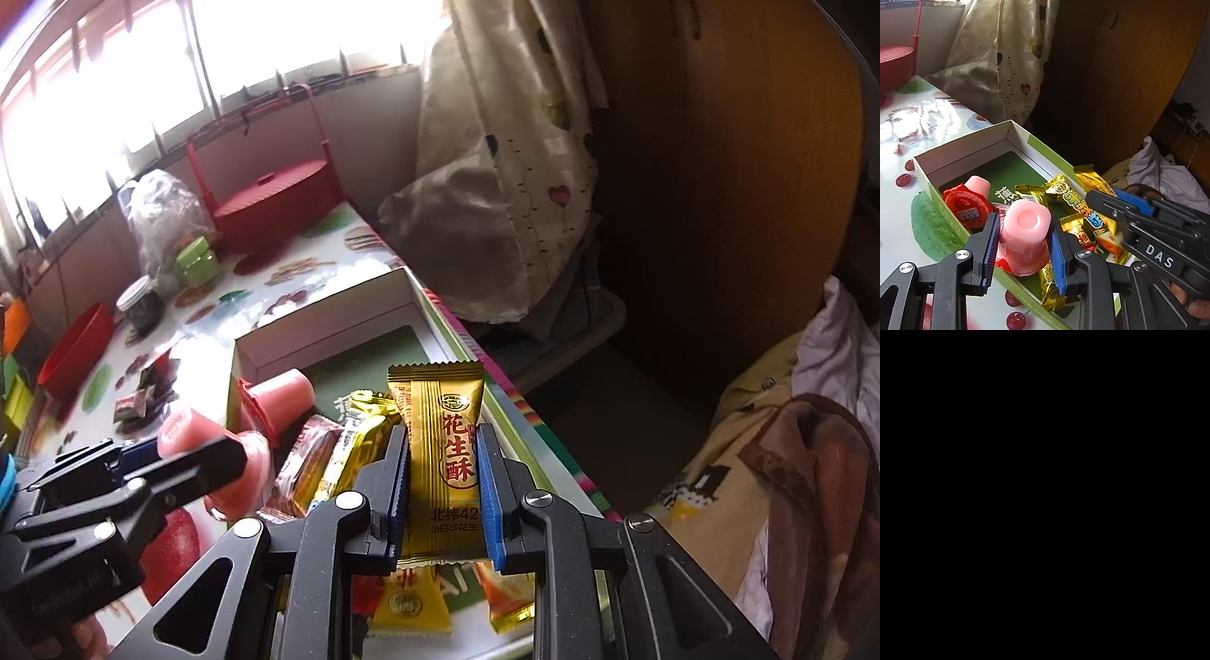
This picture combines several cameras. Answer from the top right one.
measured depth of the pink cup at column 1025, row 234 ... 0.09 meters
